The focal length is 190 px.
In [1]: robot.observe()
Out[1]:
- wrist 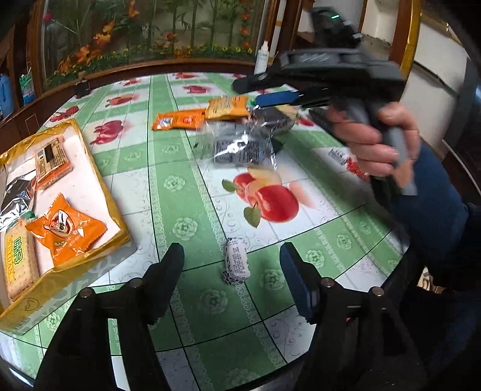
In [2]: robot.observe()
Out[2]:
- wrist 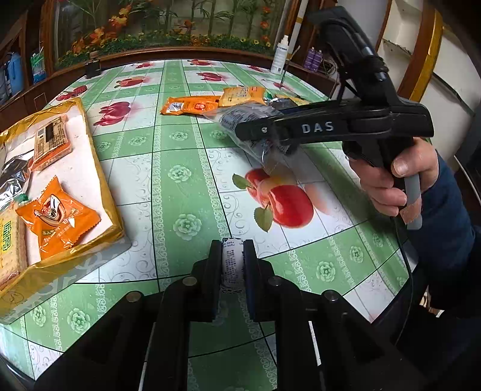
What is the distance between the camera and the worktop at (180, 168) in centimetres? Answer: Approx. 18.1 cm
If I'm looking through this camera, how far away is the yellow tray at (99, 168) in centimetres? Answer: Approx. 12.2 cm
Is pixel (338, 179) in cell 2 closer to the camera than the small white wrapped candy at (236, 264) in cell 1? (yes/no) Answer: No
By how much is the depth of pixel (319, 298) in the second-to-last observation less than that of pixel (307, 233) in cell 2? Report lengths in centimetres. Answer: 9.2 cm
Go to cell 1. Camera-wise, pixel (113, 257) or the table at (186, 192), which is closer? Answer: Pixel (113, 257)
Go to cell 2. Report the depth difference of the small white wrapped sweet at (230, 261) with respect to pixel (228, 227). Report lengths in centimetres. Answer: Approx. -4.3 cm
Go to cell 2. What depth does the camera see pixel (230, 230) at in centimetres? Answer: Approx. 14.9 cm
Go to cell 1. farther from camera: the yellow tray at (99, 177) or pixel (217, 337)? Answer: The yellow tray at (99, 177)
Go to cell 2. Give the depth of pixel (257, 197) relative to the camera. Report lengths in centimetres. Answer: Approx. 17.6 cm
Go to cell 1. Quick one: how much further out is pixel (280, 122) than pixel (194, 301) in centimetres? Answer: Approx. 18.0 cm
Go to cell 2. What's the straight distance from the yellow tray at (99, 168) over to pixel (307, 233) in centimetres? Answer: Approx. 19.1 cm
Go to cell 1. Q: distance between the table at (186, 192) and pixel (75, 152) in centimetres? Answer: Approx. 21.1 cm
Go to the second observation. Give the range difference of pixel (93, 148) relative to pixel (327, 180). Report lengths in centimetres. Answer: Approx. -8.4 cm
